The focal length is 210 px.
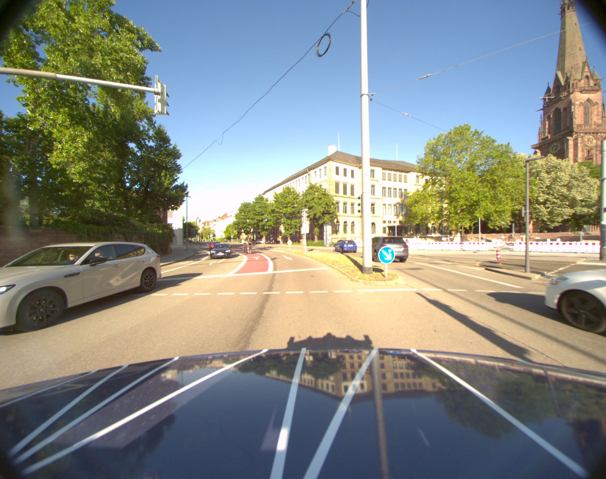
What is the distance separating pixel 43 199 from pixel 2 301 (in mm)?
11364

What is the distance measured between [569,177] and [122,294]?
57.0 meters

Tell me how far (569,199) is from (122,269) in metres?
59.7

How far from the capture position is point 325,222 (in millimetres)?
43524

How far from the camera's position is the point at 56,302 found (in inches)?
170

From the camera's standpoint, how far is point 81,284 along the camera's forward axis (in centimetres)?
484

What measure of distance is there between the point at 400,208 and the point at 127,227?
56.2 meters

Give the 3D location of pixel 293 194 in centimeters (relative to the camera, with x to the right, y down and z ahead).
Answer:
(-277, -1188, 5334)

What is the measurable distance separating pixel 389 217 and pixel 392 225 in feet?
9.93

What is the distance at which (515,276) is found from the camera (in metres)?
8.65

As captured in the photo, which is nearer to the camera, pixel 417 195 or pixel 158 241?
pixel 158 241

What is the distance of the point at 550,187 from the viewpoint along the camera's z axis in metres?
36.6

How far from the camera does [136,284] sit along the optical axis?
6.47m

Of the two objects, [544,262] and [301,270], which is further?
[544,262]

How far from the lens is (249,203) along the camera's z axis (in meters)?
78.2

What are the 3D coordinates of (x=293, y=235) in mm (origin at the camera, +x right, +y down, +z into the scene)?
(-3293, -1925, 63442)

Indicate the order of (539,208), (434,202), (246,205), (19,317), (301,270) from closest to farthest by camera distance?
(19,317), (301,270), (539,208), (434,202), (246,205)

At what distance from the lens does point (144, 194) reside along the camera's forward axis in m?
27.4

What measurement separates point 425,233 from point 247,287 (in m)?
61.7

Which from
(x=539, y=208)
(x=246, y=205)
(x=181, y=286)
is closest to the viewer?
(x=181, y=286)

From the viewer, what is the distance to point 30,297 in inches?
154

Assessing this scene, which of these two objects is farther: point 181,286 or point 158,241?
point 158,241

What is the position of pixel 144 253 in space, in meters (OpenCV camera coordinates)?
(-5.38, 0.40, 7.16)
